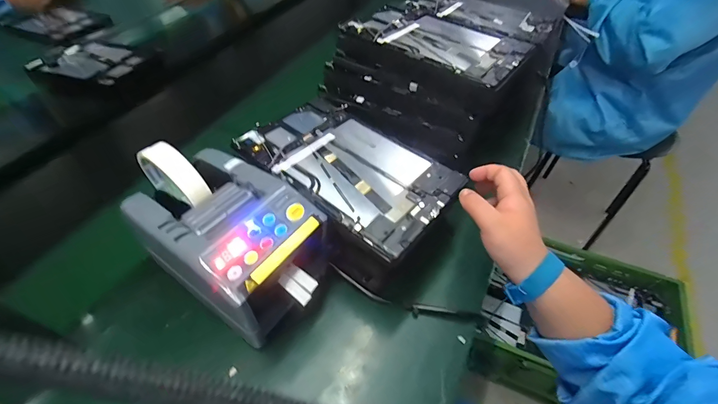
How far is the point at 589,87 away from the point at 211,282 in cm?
113.3

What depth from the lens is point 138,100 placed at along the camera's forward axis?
3.959ft

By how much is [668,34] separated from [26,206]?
1673mm

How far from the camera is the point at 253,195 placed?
12.68 inches

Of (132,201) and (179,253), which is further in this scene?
(132,201)

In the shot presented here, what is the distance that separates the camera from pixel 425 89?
1.494 ft

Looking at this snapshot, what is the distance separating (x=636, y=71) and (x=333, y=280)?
0.904 m

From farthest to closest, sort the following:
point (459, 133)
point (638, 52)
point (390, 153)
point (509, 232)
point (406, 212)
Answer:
point (638, 52), point (459, 133), point (390, 153), point (406, 212), point (509, 232)

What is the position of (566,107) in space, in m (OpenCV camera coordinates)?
(0.596, -0.273, 0.987)

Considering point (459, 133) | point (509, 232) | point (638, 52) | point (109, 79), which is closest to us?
point (509, 232)

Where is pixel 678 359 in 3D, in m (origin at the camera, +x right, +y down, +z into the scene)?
(0.264, 0.130, 0.280)

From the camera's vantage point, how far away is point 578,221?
5.416 ft

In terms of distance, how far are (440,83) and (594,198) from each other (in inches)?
56.29

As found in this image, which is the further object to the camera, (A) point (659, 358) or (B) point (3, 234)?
(B) point (3, 234)

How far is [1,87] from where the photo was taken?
1.047 m

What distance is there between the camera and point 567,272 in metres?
0.334

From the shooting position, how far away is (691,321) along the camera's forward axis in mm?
940

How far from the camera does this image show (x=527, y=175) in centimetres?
164.6

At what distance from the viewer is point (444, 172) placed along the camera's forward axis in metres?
0.391

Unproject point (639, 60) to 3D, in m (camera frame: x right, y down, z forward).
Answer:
(0.641, -0.325, 0.785)

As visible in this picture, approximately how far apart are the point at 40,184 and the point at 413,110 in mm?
1155

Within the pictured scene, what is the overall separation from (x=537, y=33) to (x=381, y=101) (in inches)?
11.53

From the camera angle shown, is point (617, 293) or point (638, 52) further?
point (617, 293)
